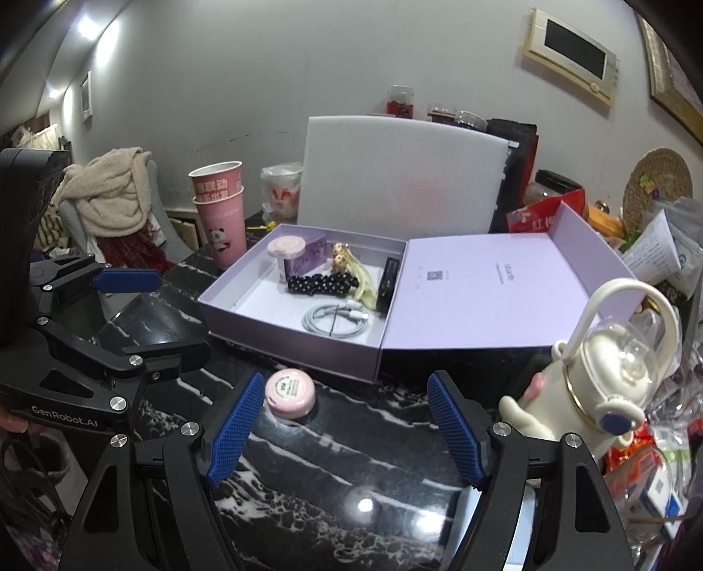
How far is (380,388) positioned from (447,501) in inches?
5.38

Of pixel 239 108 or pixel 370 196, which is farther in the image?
pixel 239 108

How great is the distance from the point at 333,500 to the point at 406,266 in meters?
0.27

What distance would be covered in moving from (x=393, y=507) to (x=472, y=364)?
7.31 inches

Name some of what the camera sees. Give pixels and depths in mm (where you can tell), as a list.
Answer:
- cream character bottle (602, 373)
- coiled white cable (336, 320)
- open lilac box (290, 338): 267 mm

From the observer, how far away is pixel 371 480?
0.19m

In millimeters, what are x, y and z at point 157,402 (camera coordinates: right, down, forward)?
(-214, 116, 235)

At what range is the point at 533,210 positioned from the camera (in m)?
0.30

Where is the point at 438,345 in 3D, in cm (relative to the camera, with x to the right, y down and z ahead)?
(7.7, 3.8, 21.7)

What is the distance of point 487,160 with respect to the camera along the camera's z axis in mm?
300

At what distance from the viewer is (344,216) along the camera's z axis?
45.1 cm

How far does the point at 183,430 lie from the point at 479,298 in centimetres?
26.0

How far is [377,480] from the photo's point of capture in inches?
7.63

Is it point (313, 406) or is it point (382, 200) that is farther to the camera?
point (382, 200)

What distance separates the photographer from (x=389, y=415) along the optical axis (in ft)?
0.81

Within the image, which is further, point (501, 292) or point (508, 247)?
point (508, 247)

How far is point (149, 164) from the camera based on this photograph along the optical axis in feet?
2.41

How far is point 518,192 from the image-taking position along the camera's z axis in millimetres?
291
